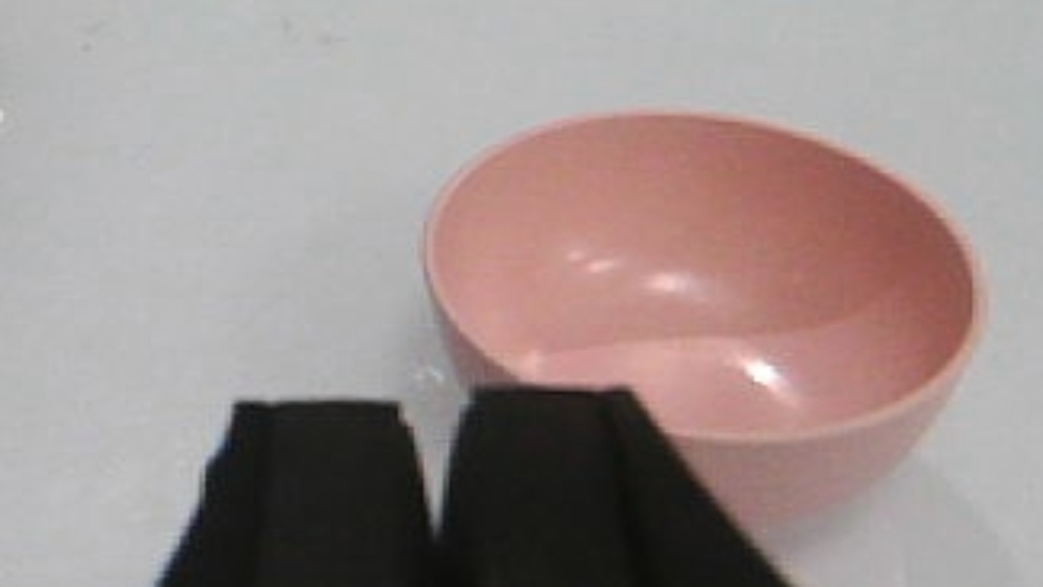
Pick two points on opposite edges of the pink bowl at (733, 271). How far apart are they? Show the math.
Real size: about 13.4 cm
Edge pixels: (470, 167), (935, 413)
Size in the image = sqrt((935 - 470)^2 + (413 - 167)^2) = 526 px
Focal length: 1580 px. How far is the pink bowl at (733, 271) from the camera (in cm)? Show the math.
Depth = focal length * real size / size in the image = 1580 * 13.4 / 526 = 40.3 cm
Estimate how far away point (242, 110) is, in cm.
55.9
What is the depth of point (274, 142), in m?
0.540
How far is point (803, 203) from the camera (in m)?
0.437
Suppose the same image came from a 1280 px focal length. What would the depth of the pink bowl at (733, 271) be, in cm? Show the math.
Depth = focal length * real size / size in the image = 1280 * 13.4 / 526 = 32.6 cm
